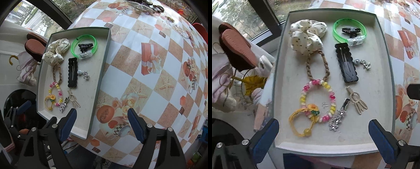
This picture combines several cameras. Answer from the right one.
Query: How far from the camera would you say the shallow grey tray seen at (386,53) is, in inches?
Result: 6.7
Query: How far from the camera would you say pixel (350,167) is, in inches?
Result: 6.2
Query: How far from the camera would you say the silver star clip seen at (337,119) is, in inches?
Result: 7.0
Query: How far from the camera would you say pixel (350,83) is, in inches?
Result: 7.5
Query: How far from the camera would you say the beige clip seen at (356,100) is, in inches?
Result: 7.2
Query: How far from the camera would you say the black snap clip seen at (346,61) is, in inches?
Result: 7.6
